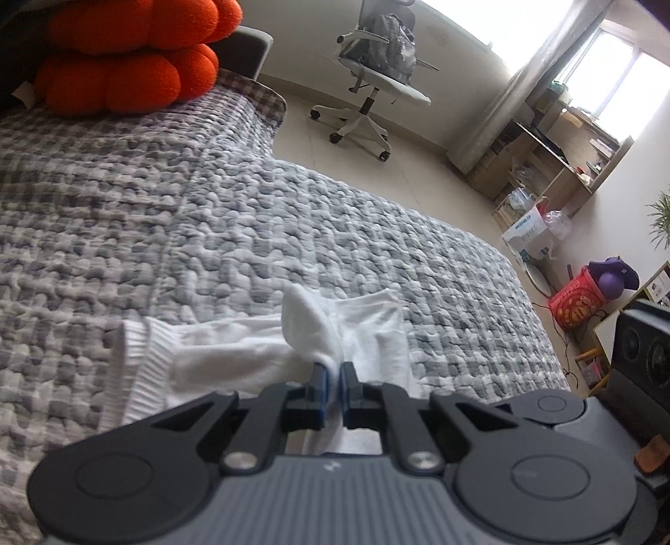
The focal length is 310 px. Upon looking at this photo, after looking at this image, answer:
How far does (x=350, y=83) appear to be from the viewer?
1.929 m

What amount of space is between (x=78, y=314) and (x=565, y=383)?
0.668 m

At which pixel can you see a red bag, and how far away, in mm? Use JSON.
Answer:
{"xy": [579, 300], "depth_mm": 1429}

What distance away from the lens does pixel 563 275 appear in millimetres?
1722

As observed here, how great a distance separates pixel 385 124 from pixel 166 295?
8.061ft

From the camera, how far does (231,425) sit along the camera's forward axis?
0.084 metres

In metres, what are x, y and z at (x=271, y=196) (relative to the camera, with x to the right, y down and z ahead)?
(-0.069, -0.115, 0.346)

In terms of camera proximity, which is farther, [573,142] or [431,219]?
[573,142]

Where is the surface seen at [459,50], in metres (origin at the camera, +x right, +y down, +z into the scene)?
(0.980, -1.881, 1.704)

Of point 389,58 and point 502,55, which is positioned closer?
point 389,58

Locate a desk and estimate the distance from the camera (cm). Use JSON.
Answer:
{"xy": [544, 155], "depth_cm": 192.0}

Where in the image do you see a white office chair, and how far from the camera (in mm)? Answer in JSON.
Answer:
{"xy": [376, 84], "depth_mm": 1388}

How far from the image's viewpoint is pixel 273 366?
19.3 centimetres

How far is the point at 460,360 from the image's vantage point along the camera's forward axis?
1.067 feet

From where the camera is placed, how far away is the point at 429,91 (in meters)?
1.990

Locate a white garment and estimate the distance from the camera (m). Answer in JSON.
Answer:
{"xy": [234, 356], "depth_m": 0.190}

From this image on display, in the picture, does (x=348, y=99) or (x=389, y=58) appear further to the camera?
(x=348, y=99)

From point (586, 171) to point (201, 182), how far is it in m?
2.534

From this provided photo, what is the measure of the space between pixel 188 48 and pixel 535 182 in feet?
8.293

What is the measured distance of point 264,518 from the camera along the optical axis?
0.044 metres

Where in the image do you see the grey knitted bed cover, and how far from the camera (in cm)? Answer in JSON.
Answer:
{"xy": [251, 218], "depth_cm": 31.4}

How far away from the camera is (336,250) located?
1.135 ft
